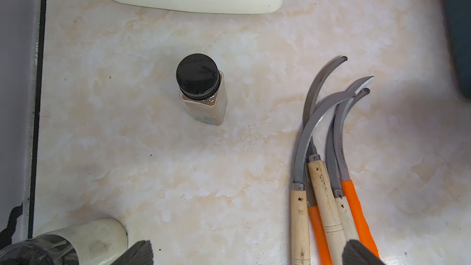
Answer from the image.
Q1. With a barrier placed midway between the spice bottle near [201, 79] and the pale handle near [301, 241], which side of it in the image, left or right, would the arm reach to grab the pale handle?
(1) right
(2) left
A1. (1) right

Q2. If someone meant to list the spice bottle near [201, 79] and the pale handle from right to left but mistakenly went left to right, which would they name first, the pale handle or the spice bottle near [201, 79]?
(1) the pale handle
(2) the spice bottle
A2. (2) the spice bottle

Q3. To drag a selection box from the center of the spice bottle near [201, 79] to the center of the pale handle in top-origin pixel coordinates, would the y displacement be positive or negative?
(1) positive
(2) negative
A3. (1) positive

